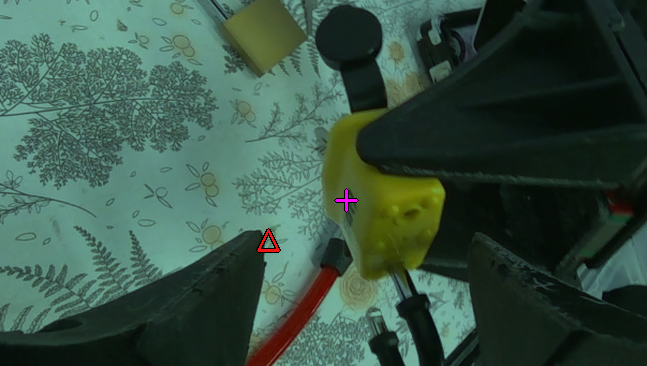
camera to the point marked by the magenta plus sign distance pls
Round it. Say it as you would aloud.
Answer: Six inches.
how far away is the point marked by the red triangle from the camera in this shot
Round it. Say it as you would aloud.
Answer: Thirteen inches.
